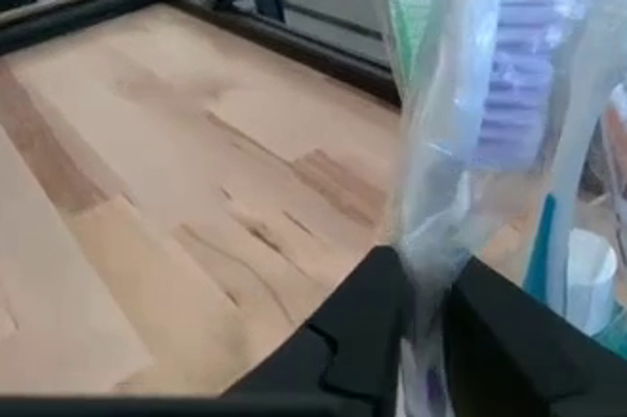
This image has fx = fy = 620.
How far must the arm move sideways so the gripper is aligned with the wrapped purple-bristled toothbrush @ <513, 33>? Reply in plain English. Answer: 19 millimeters to the right to line up with the wrapped purple-bristled toothbrush @ <513, 33>.
Please tell me how far I should go up or down in the end effector's frame to center on the wrapped purple-bristled toothbrush @ <513, 33>. Reply in plain English. Answer: Offset is 38 millimeters up.
Advance the TCP 50 millimeters along its approach direction: would it remain short of the wrapped purple-bristled toothbrush @ <513, 33>? Answer: no
